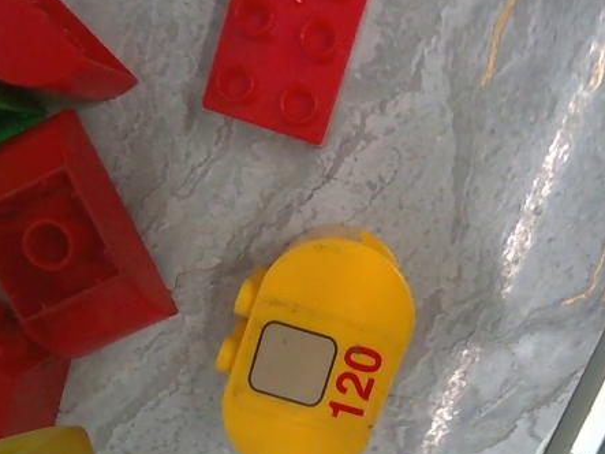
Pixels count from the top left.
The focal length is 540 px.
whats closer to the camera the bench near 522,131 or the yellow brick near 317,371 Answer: the yellow brick
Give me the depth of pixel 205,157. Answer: 15.7 centimeters
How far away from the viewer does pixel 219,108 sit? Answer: 13.6 centimeters
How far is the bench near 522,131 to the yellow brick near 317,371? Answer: 8.8 centimeters
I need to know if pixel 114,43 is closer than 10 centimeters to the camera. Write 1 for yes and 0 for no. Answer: 0
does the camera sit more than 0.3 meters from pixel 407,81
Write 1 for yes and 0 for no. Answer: 0
